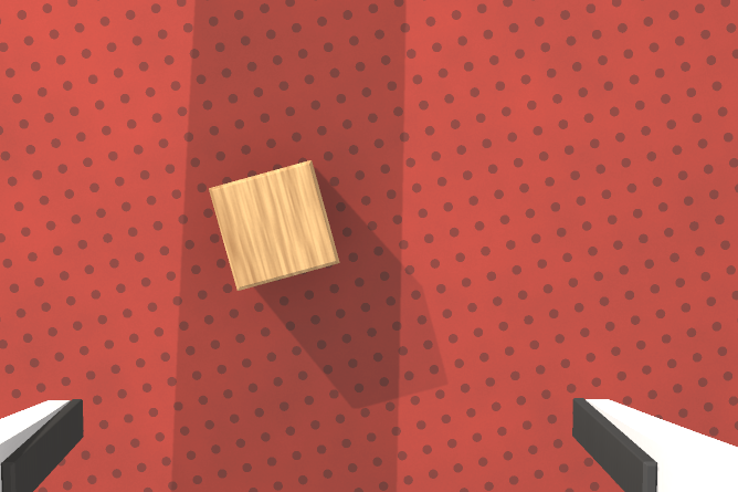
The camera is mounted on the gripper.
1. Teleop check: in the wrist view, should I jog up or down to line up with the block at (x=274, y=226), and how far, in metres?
up: 0.028 metres
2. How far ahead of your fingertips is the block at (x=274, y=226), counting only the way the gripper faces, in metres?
roughly 0.155 metres
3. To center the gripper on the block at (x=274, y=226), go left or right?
left
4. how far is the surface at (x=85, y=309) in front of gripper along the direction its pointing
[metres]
roughly 0.196 metres
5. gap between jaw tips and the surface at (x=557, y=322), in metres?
roughly 0.226 metres
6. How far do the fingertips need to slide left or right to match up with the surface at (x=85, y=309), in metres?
left: 0.111 metres
